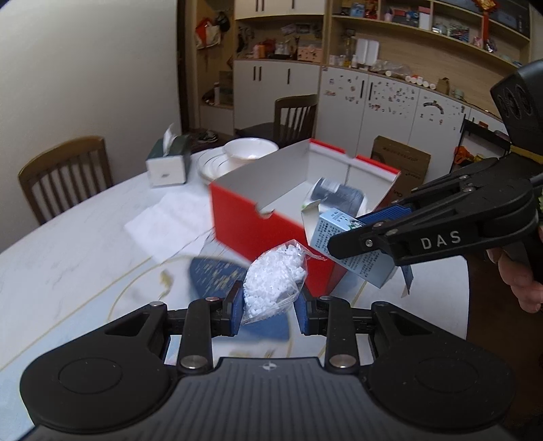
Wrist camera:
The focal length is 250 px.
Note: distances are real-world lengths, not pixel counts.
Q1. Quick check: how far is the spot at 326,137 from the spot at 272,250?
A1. roughly 212.3 centimetres

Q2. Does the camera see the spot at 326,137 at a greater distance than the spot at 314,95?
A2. yes

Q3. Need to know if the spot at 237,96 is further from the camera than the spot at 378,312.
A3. yes

